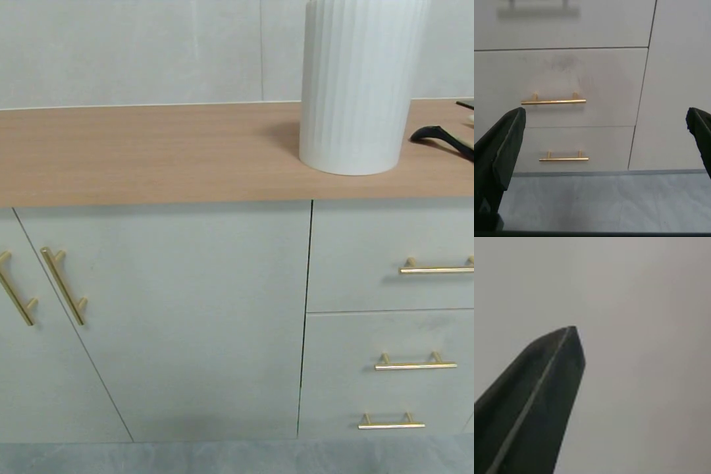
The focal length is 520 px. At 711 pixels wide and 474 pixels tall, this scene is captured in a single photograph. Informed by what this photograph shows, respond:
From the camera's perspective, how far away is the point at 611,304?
1.525ft

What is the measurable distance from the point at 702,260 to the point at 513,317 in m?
0.183

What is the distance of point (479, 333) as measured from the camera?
0.525m

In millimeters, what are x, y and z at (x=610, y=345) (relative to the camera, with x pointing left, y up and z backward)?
(-18, 9, -499)

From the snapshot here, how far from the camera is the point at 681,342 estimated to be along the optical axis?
477 millimetres

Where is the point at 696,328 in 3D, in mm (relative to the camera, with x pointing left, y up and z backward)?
(-93, 25, -463)

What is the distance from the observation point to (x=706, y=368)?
49.1 cm

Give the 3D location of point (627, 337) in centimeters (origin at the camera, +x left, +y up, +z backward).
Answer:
(-3.3, 1.6, -48.8)

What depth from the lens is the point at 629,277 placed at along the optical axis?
443 millimetres

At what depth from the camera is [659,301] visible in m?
0.452

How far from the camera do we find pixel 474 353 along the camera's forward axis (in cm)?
54.5

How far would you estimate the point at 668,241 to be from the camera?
1.346 feet

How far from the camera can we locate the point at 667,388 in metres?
0.521
